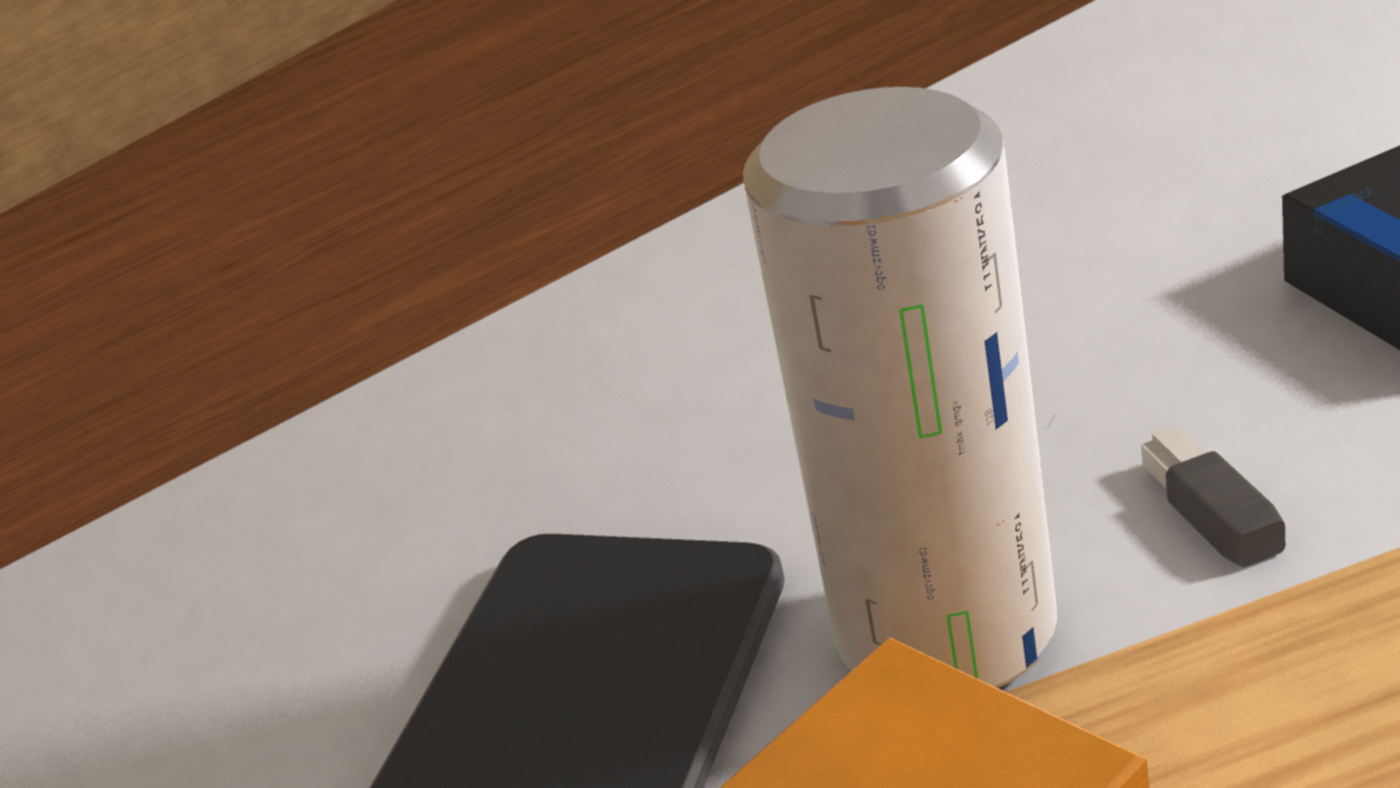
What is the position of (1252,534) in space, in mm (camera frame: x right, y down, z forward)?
(131, 33, 464)

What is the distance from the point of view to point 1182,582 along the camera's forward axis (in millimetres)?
470

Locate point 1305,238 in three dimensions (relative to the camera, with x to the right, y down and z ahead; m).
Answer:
(0.170, -0.044, 0.549)

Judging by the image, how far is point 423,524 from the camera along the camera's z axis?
21.60 inches

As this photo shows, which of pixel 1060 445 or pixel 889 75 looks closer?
pixel 1060 445

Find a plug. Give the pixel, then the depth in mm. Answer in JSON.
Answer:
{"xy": [1215, 498], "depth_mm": 474}

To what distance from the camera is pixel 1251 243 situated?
58.9cm

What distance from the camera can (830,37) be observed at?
2770 mm

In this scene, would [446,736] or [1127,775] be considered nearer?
[1127,775]

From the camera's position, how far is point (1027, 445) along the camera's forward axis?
1.382 ft

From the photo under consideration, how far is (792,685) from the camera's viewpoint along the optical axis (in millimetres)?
465

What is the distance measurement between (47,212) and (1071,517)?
2516mm

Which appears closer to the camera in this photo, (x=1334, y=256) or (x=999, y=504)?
(x=999, y=504)

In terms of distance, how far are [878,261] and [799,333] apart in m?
0.03

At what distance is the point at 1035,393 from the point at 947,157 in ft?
0.58

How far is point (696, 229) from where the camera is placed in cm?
66.1

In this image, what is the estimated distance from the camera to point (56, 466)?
219.8cm

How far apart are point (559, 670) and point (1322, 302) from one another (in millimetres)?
244
